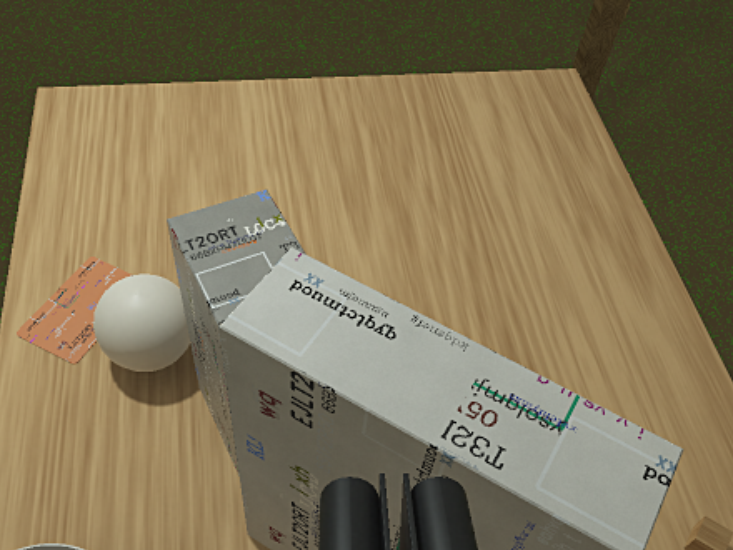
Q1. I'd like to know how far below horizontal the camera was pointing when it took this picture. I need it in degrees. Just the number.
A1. 50

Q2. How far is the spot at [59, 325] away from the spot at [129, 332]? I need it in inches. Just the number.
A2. 3.8

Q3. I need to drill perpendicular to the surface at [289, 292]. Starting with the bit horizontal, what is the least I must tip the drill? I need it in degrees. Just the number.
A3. 90

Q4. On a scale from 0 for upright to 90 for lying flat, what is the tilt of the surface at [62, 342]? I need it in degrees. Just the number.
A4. 90

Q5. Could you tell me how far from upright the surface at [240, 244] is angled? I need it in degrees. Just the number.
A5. 90

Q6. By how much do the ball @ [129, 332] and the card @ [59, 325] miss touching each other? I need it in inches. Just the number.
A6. 0.7

